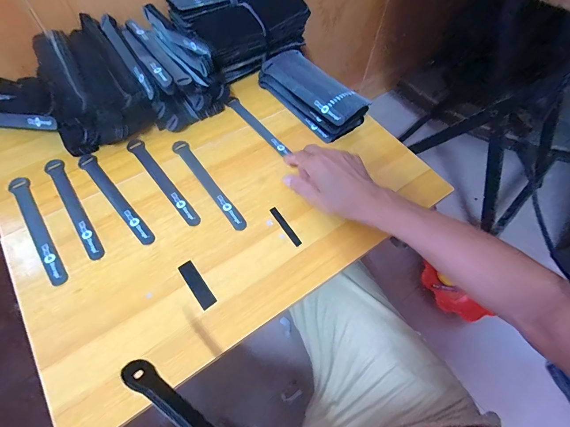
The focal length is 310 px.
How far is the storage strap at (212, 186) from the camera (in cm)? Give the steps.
Endpoints: (176, 142), (244, 228)
Actual size ≈ 17.2 cm
Size in pixels = √((244 − 176)² + (228 − 142)²) = 110 px
Distance = focal length × actual size ÷ size in pixels = 310 × 17.2 ÷ 110 = 48.5 cm
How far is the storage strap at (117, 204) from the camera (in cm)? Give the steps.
Endpoints: (83, 156), (152, 242)
Actual size ≈ 16.6 cm
Size in pixels = √((152 − 83)² + (242 − 156)²) = 110 px
Distance = focal length × actual size ÷ size in pixels = 310 × 16.6 ÷ 110 = 46.8 cm
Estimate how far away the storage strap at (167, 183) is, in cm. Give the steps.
Endpoints: (131, 140), (198, 224)
Actual size ≈ 16.7 cm
Size in pixels = √((198 − 131)² + (224 − 140)²) = 107 px
Distance = focal length × actual size ÷ size in pixels = 310 × 16.7 ÷ 107 = 48.4 cm
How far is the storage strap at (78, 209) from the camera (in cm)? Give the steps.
Endpoints: (51, 160), (100, 258)
Actual size ≈ 16.0 cm
Size in pixels = √((100 − 51)² + (258 − 160)²) = 110 px
Distance = focal length × actual size ÷ size in pixels = 310 × 16.0 ÷ 110 = 45.1 cm
